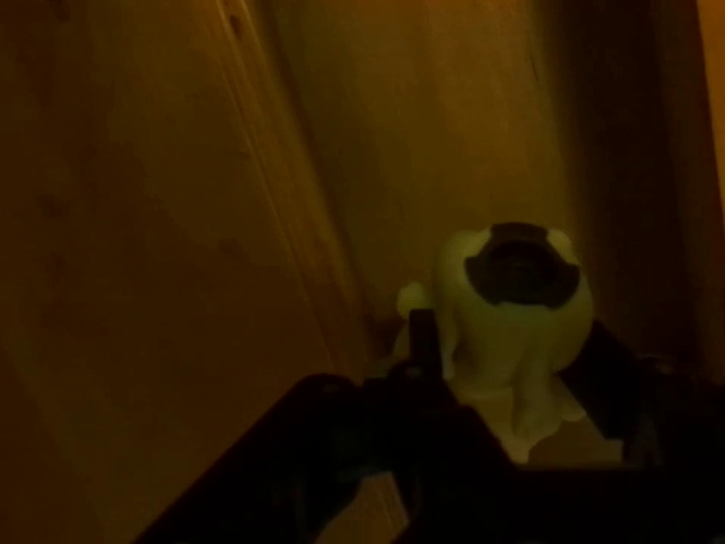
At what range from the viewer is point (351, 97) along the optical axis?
1.123ft

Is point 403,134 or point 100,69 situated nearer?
point 100,69

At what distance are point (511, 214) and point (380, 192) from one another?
3.34 inches

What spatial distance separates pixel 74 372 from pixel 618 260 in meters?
0.30

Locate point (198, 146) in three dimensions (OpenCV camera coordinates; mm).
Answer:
(-58, -45, 204)

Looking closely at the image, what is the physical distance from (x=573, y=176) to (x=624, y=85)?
2.15 inches

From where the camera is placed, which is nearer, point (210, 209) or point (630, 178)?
point (210, 209)

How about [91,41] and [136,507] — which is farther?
[136,507]

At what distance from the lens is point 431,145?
1.102 ft

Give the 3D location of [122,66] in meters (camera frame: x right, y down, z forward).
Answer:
(-0.084, -0.072, 0.203)

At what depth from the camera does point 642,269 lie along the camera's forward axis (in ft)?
1.05

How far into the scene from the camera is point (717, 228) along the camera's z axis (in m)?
0.19

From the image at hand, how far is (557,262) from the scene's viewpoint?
0.15 metres

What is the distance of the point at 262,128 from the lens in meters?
0.20

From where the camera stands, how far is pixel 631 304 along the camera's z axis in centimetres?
33.0

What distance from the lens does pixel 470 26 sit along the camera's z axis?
304mm

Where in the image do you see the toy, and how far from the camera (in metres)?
(512,332), 0.142 metres

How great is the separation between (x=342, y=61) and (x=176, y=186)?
165mm
